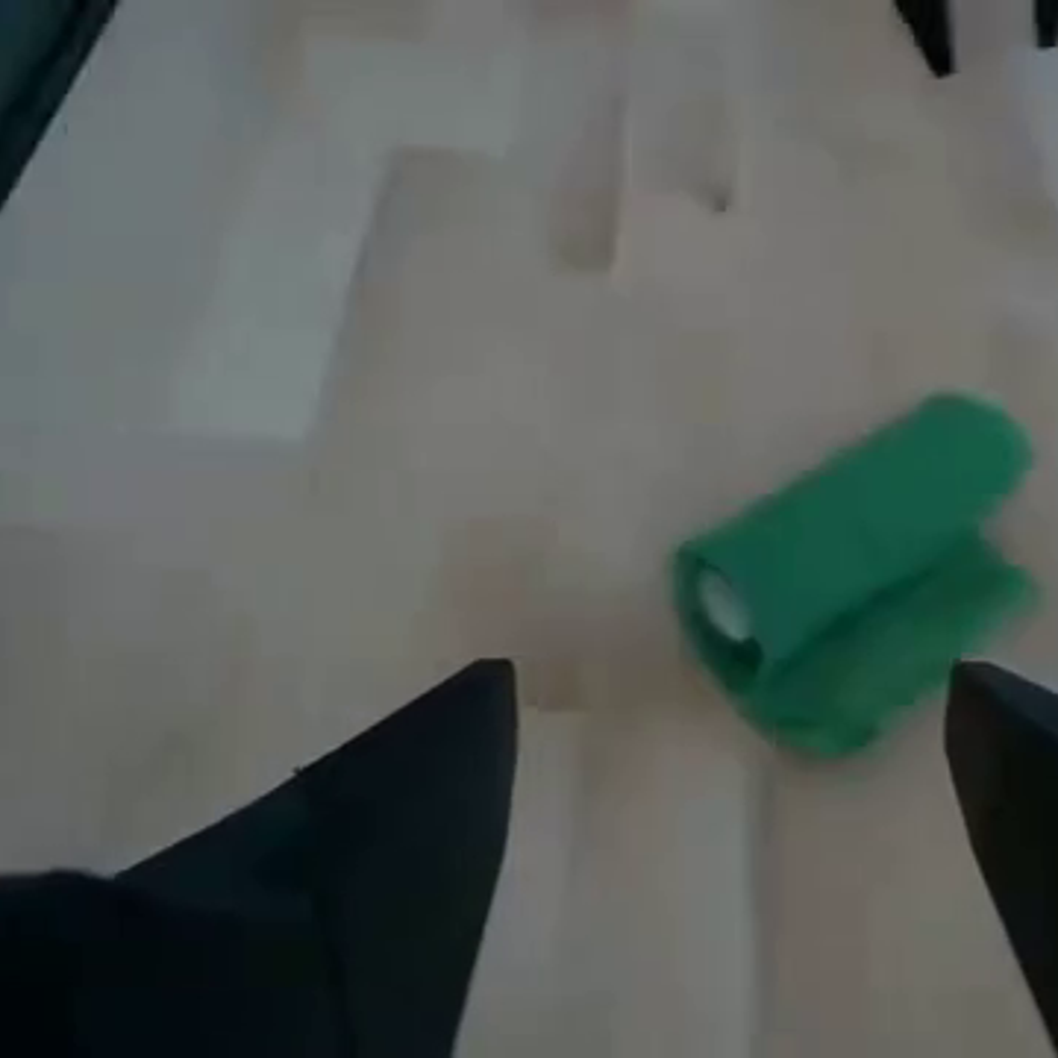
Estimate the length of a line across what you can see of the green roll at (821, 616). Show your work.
True span ~ 8.8 cm
Edge pixels: (719, 678), (988, 516)
Span in pixels = sqrt((988 - 719)**2 + (678 - 516)**2) = 314 px
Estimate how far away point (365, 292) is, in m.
0.312
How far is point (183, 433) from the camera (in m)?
0.276
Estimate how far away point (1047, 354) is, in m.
0.330
